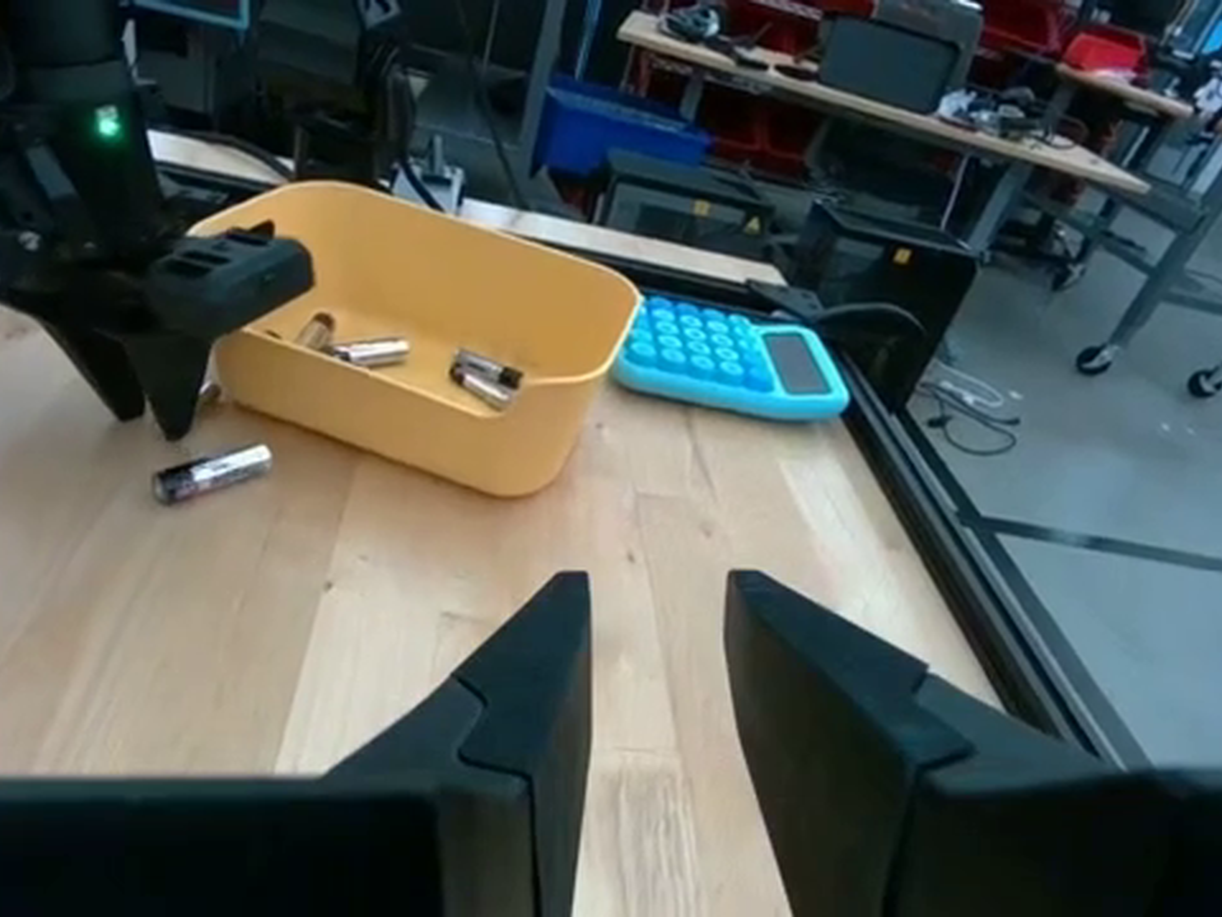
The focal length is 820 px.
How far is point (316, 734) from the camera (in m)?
0.275
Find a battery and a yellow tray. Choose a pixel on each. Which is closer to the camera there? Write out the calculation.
Battery: at (212, 472), depth ~ 35.6 cm
Yellow tray: at (434, 281), depth ~ 48.1 cm
Depths: 35.6 < 48.1
Closer to the camera: battery
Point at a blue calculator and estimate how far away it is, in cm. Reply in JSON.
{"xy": [716, 360], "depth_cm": 52.8}
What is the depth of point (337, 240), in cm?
47.7
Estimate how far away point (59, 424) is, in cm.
37.0
